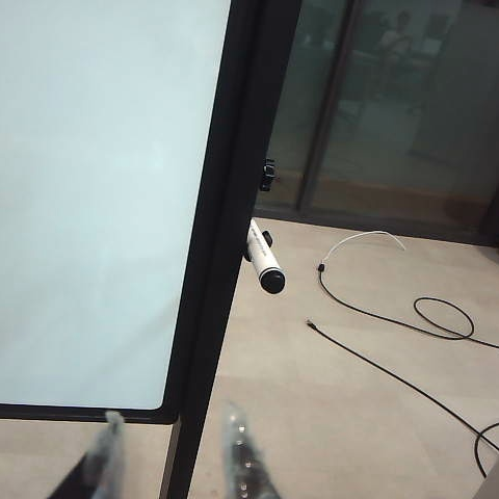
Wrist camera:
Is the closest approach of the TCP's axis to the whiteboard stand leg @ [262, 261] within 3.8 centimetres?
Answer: No.
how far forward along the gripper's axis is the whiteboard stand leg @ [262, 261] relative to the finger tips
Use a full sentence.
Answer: Depth-wise, along the approach, the whiteboard stand leg @ [262, 261] lies in front of the fingers by 18.1 centimetres.
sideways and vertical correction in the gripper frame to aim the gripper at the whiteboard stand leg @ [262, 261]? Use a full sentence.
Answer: The sideways and vertical offset from the gripper's axis to the whiteboard stand leg @ [262, 261] is 3.2 centimetres right and 7.7 centimetres down.
